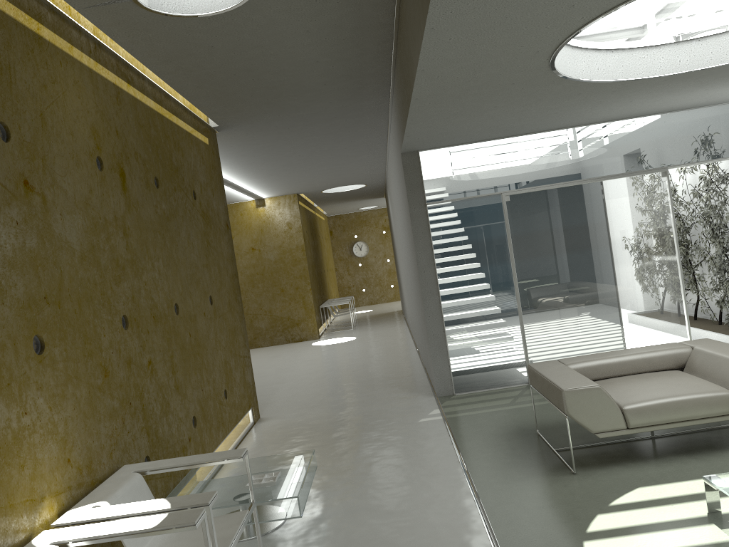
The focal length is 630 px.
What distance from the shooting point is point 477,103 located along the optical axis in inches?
197

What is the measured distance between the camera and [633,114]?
21.7 ft

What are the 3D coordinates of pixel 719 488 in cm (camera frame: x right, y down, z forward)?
(181, 110, 321)

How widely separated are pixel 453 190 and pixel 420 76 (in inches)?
118

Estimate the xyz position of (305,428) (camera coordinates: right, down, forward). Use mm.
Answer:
(-600, 1582, 6450)

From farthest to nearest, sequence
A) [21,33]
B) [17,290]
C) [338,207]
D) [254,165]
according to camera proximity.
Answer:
[338,207] > [254,165] > [21,33] > [17,290]

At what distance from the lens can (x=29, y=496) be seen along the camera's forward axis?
271cm

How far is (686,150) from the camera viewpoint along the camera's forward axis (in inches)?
268

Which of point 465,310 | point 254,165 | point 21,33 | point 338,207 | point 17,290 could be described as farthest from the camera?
point 338,207

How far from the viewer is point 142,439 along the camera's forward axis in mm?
3941

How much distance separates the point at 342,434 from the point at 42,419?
347 centimetres

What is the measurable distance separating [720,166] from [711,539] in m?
5.95

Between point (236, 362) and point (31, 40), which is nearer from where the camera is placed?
point (31, 40)

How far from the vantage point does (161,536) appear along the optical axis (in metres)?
3.24

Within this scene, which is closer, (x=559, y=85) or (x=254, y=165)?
(x=559, y=85)

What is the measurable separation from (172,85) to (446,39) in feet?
9.34

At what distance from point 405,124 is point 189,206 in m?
2.07

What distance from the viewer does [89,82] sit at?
13.0 feet

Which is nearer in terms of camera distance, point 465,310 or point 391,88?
point 391,88

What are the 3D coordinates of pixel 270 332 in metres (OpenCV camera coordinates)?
(-2.12, 1.33, 14.17)

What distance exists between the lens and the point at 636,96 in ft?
18.6

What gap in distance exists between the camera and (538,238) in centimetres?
683

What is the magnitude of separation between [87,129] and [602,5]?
2985 mm
